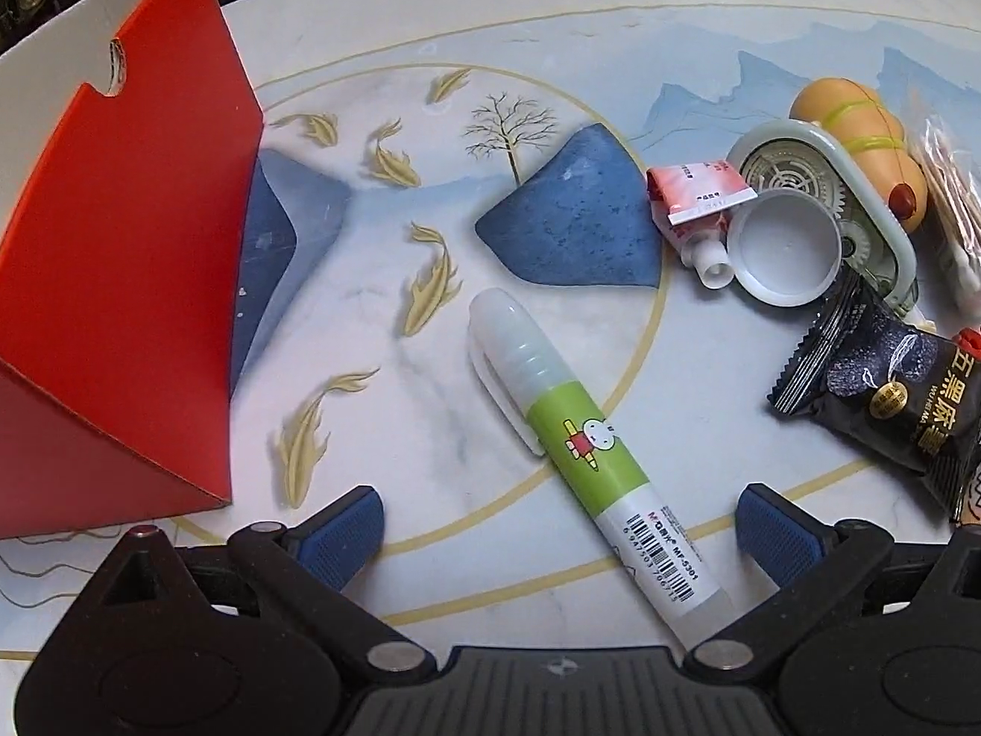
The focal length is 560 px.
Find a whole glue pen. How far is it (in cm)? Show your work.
Location: (522, 370)
Opposite edges: (568, 484), (623, 444)
Apparent size = √((623 − 568)² + (484 − 444)²) = 68 px
Physical size ≈ 1.8 cm
Distance = focal length × physical size / apparent size = 560 × 1.8 / 68 = 14.8 cm
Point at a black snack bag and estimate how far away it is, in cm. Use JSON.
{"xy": [900, 388], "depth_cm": 14.4}
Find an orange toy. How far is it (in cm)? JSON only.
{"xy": [846, 108], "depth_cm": 18.1}
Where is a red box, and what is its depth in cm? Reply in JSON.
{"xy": [112, 203], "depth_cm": 11.1}
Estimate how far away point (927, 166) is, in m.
0.173
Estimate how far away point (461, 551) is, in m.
0.149
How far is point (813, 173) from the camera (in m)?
0.173
